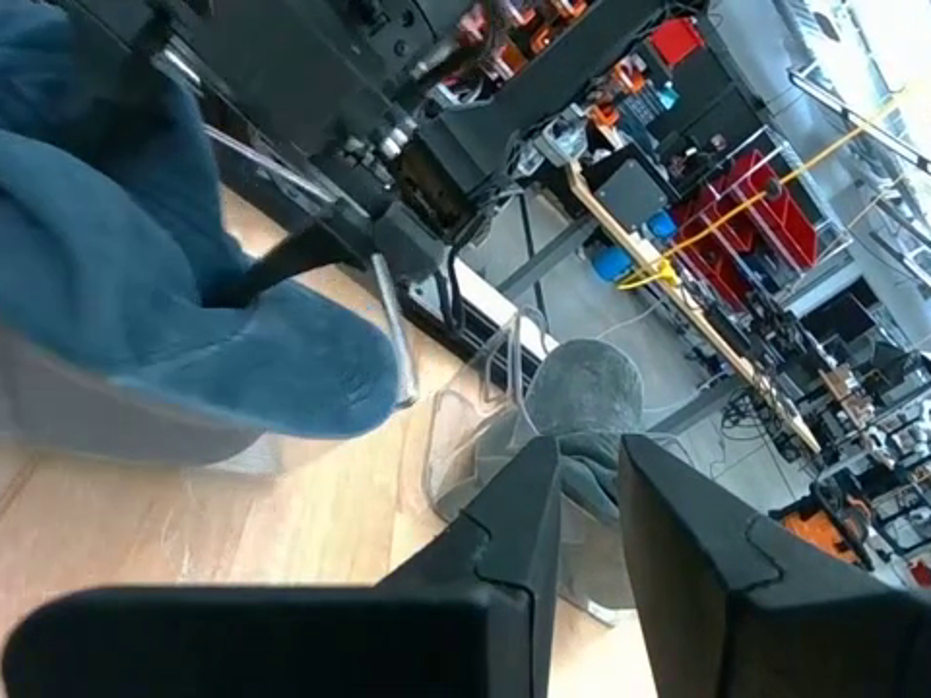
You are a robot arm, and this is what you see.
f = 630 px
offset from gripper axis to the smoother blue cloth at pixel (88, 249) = Left by 16 cm and up by 1 cm
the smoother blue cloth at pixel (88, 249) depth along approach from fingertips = 11 cm
